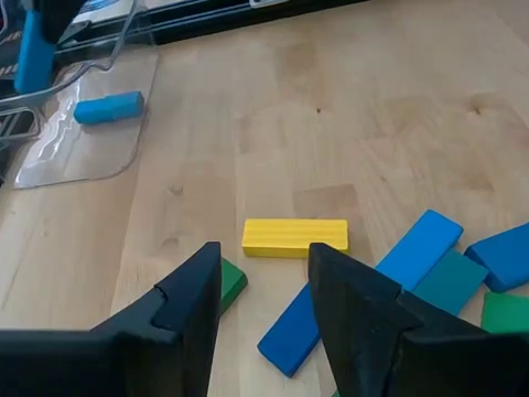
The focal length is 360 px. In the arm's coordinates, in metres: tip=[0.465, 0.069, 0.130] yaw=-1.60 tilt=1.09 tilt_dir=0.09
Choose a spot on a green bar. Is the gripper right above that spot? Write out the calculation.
Green bar: pixel (515, 313)
Where the gripper would land: (300, 381)
Error right in the image ≈ 0.121 m
Error up in the image ≈ 0.026 m
Image right, in the arm's axes = (cos(yaw), sin(yaw)) = (cos(-1.60), sin(-1.60)) = (-0.029, -1.000)
Image up, in the arm's axes = (-sin(yaw), cos(yaw)) = (1.000, -0.029)
Move = error right × image right + error up × image up = 0.121 × (-0.029, -1.000) + 0.026 × (1.000, -0.029) = (0.022, -0.122) m
New position = tip + move = (0.465, 0.069) + (0.022, -0.122) = (0.487, -0.053) m
Distance to move = √(0.022² + (-0.122)²) = 0.124 m
Lined up (within 0.02 m)? 0.124 ≥ 0.02, so no
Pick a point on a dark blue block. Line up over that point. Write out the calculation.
Dark blue block: pixel (290, 340)
Where the gripper would land: (300, 381)
Error right in the image ≈ -0.003 m
Error up in the image ≈ 0.019 m
Image right, in the arm's axes = (cos(yaw), sin(yaw)) = (cos(-1.60), sin(-1.60)) = (-0.029, -1.000)
Image up, in the arm's axes = (-sin(yaw), cos(yaw)) = (1.000, -0.029)
Move = error right × image right + error up × image up = -0.003 × (-0.029, -1.000) + 0.019 × (1.000, -0.029) = (0.019, 0.002) m
New position = tip + move = (0.465, 0.069) + (0.019, 0.002) = (0.484, 0.071) m
Distance to move = √(0.019² + 0.002²) = 0.019 m
Lined up before moving (within 0.02 m)? 0.019 < 0.02, so yes
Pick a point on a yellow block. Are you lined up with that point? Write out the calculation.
Yellow block: pixel (276, 237)
Where the gripper would land: (300, 381)
Error right in the image ≈ -0.006 m
Error up in the image ≈ 0.089 m
Image right, in the arm's axes = (cos(yaw), sin(yaw)) = (cos(-1.60), sin(-1.60)) = (-0.029, -1.000)
Image up, in the arm's axes = (-sin(yaw), cos(yaw)) = (1.000, -0.029)
Move = error right × image right + error up × image up = -0.006 × (-0.029, -1.000) + 0.089 × (1.000, -0.029) = (0.089, 0.003) m
New position = tip + move = (0.465, 0.069) + (0.089, 0.003) = (0.554, 0.072) m
Distance to move = √(0.089² + 0.003²) = 0.089 m
Lined up (within 0.02 m)? 0.089 ≥ 0.02, so no
